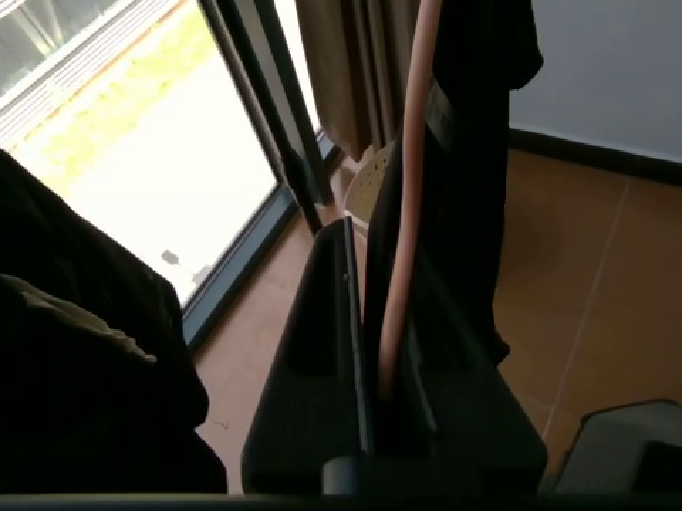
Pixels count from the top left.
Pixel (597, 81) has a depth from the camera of 50.9 inches.
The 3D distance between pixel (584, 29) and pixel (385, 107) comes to 21.5 inches.
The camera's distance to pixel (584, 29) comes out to 47.3 inches.
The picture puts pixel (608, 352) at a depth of 47.0 inches.
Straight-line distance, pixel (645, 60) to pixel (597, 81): 4.8 inches.
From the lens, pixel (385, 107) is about 48.6 inches away.
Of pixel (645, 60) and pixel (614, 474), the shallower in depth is pixel (614, 474).
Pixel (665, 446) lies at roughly 32.7 inches from the camera.
